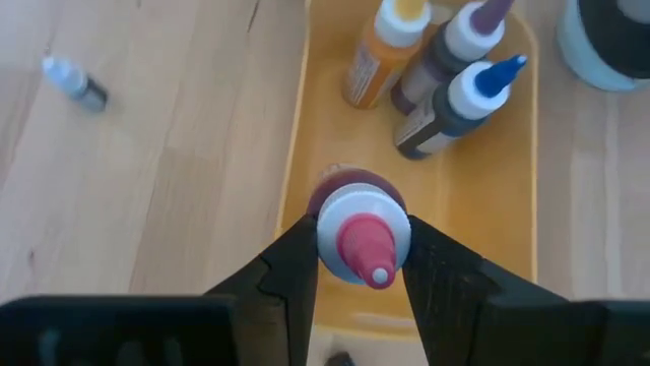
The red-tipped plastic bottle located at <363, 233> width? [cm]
2.6 cm
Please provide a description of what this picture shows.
A dark gripper is positioned around a bottle with a pink tip above a yellow-orange tray holding three other bottles, on a pale wooden surface.
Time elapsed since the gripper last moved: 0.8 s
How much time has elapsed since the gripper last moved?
The gripper last moved 0.8 seconds ago.
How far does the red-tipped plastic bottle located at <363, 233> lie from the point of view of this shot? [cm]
8.6 cm
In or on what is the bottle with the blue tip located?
In a yellow-orange tray
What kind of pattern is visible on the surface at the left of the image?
Wood grain
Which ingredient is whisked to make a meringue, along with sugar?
Egg whites
